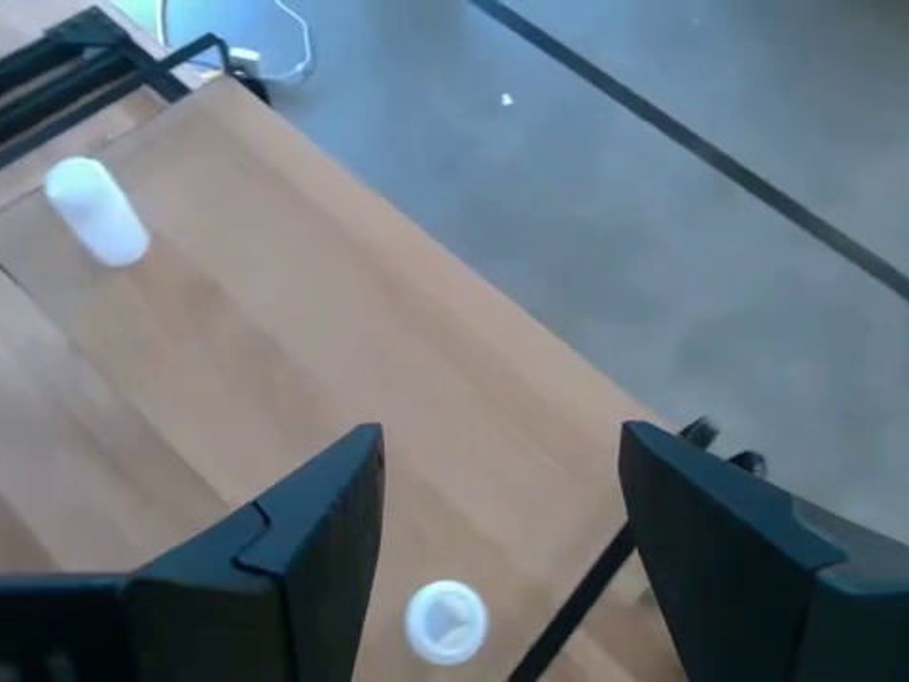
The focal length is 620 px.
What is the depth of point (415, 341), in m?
0.363
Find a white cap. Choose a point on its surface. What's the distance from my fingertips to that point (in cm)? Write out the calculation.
Where the fingertips would meet: at (515, 446), depth: about 10.9 cm
White cap: at (447, 612), depth: about 24.5 cm
Ahead = object depth - fingertip depth = 24.5 - 10.9 = 13.6 cm
Right of the fingertips: about -1.4 cm
Down from the fingertips: about 9.0 cm
Distance = sqrt(ahead^2 + right^2 + down^2) = sqrt(13.6^2 + (-1.4)^2 + 9.0^2) = 16.4 cm
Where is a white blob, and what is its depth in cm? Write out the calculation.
Location: (86, 196)
Edges: (60, 163), (136, 260)
Size in the image = sqrt((136 - 60)^2 + (260 - 163)^2) = 123 px
True size: about 6.7 cm
Distance = focal length * true size / size in the image = 620 * 6.7 / 123 = 33.8 cm
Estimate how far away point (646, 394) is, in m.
1.447
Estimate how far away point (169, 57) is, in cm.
44.4
